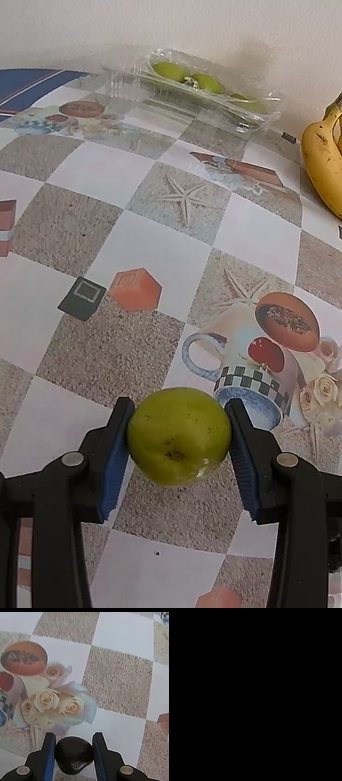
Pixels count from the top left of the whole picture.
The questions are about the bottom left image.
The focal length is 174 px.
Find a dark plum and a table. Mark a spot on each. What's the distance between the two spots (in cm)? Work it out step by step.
Dark plum: at (74, 755), depth ~ 11.3 cm
Table: at (118, 674), depth ~ 16.4 cm
Offset across the image ~ 7.4 cm
Depth offset = 16.4 - 11.3 = 5.1 cm
Straight-line distance = sqrt(offset across the image**2 + depth offset**2) = sqrt(7.4**2 + 5.1**2) = 9.0 cm
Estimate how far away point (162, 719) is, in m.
0.148
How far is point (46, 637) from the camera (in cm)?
18.1
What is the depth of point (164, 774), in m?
0.132
